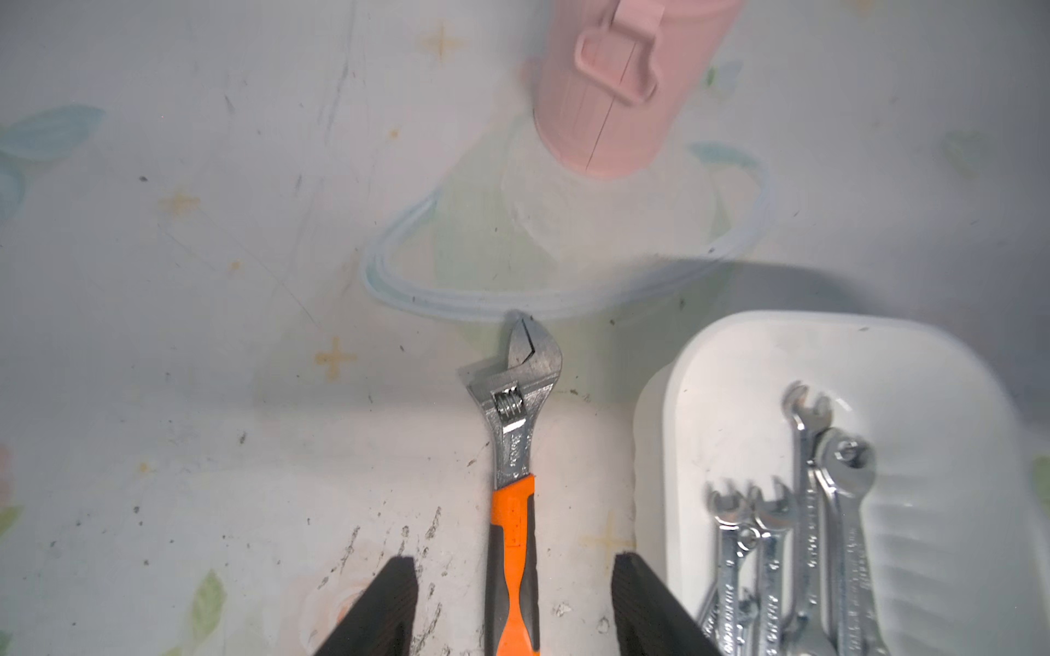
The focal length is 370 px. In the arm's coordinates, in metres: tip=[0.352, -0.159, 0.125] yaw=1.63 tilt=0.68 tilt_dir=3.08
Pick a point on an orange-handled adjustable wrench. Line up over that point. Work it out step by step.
Orange-handled adjustable wrench: pixel (510, 539)
Where the gripper would land: (497, 489)
Offset right in the picture ~ 0.007 m
Offset up in the picture ~ -0.023 m
Picture right, in the arm's axes = (cos(yaw), sin(yaw)) = (cos(1.63), sin(1.63)) = (-0.059, 0.998)
Picture up, in the arm's axes = (-sin(yaw), cos(yaw)) = (-0.998, -0.059)
Move = offset right * picture right + offset up * picture up = 0.007 * (-0.059, 0.998) + (-0.023) * (-0.998, -0.059) = (0.023, 0.008) m
Target = tip + move = (0.352, -0.159) + (0.023, 0.008) = (0.375, -0.151) m
Length of the move = sqrt(0.023**2 + 0.008**2) = 0.024 m
Lined up already (within 0.02 m)? 0.024 >= 0.02, so no
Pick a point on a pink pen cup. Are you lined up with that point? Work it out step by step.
Pink pen cup: pixel (607, 85)
Where the gripper would land: (497, 489)
Offset right in the picture ~ 0.051 m
Offset up in the picture ~ 0.182 m
Picture right, in the arm's axes = (cos(yaw), sin(yaw)) = (cos(1.63), sin(1.63)) = (-0.059, 0.998)
Picture up, in the arm's axes = (-sin(yaw), cos(yaw)) = (-0.998, -0.059)
Move = offset right * picture right + offset up * picture up = 0.051 * (-0.059, 0.998) + 0.182 * (-0.998, -0.059) = (-0.185, 0.040) m
Target = tip + move = (0.352, -0.159) + (-0.185, 0.040) = (0.167, -0.119) m
Length of the move = sqrt((-0.185)**2 + 0.040**2) = 0.189 m
Lined up (within 0.02 m)? 0.189 >= 0.02, so no
